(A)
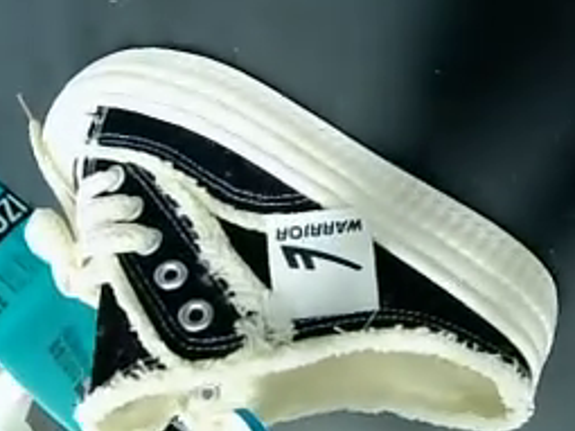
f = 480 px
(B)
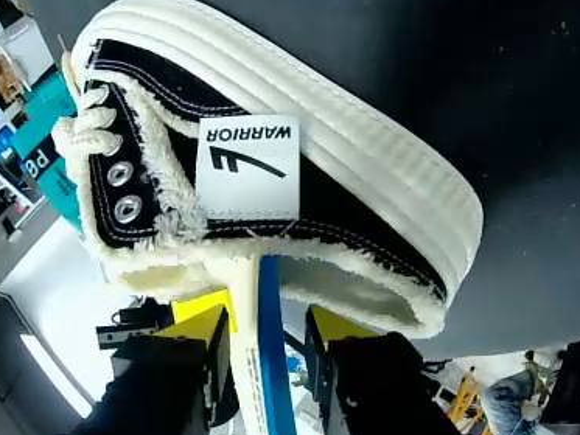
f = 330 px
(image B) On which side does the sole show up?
right
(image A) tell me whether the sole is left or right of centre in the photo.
left
